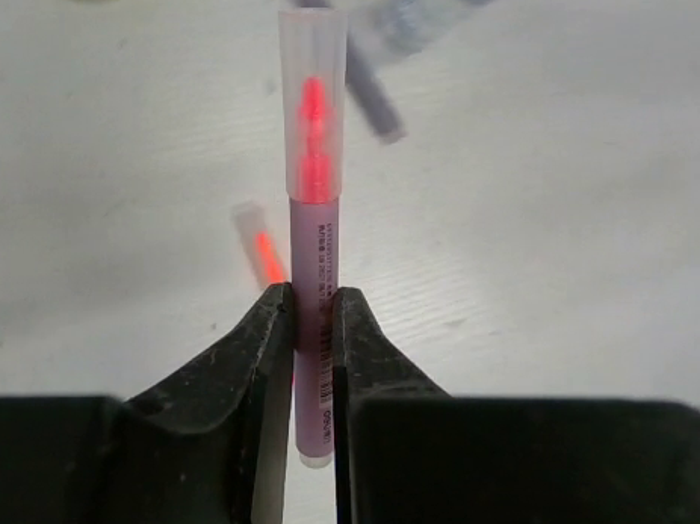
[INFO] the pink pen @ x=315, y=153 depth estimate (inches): 4.8
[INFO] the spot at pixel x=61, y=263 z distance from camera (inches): 10.4
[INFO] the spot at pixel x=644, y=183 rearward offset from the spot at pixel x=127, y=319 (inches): 2.6
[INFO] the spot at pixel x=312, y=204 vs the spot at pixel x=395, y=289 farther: spot at pixel x=395, y=289
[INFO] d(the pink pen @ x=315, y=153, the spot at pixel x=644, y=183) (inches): 11.1
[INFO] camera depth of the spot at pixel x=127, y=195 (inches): 10.6
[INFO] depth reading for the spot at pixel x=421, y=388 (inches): 3.4
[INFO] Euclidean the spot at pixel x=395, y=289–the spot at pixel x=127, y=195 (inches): 5.4
